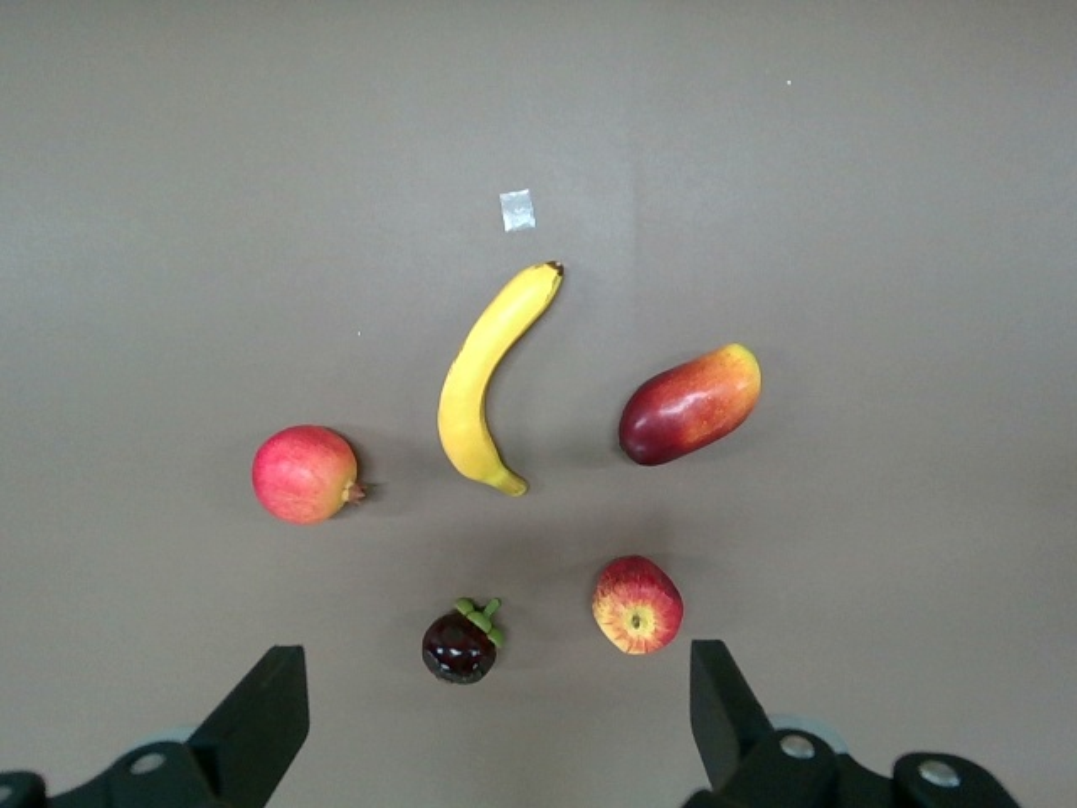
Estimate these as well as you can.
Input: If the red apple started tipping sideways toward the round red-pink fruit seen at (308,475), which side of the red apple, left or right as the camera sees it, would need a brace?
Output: Left
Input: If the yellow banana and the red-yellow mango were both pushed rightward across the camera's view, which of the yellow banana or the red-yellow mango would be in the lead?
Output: The red-yellow mango
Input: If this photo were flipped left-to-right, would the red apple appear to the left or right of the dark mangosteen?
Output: Left
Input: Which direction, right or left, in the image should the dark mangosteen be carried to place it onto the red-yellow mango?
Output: Right
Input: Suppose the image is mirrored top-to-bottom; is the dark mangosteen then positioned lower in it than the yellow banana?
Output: No
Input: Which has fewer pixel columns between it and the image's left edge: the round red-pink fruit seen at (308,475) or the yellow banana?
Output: The round red-pink fruit
